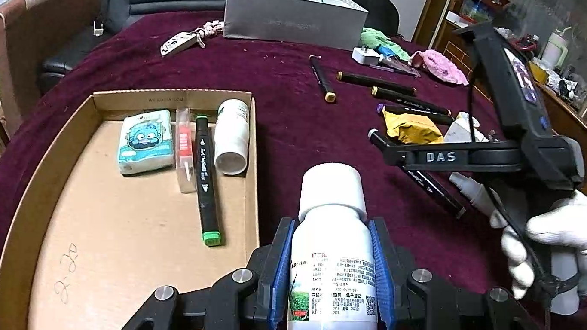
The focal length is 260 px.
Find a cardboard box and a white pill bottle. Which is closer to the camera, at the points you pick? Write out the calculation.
Cardboard box: pixel (260, 11), depth ≈ 43.0 cm
White pill bottle: pixel (331, 296), depth ≈ 7.7 cm
Compare the depths: 7.7 < 43.0
Closer: white pill bottle
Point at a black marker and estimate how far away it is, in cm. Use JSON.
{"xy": [203, 139], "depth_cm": 22.1}
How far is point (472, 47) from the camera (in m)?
0.15
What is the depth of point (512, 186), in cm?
15.5
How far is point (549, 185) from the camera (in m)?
0.11
